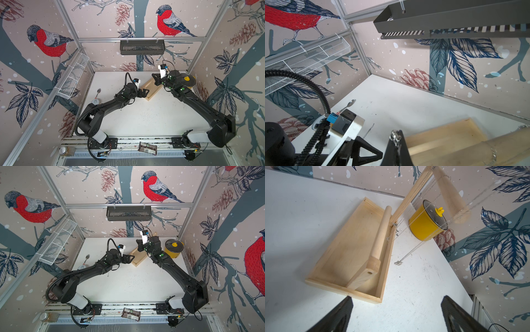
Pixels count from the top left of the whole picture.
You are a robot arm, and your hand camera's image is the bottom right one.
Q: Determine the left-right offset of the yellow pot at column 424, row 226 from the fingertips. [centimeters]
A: right by 12.7 cm
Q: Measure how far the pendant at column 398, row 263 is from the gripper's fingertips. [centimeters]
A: around 24.5 cm
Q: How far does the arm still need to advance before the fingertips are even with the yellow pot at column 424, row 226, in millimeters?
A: around 358 mm
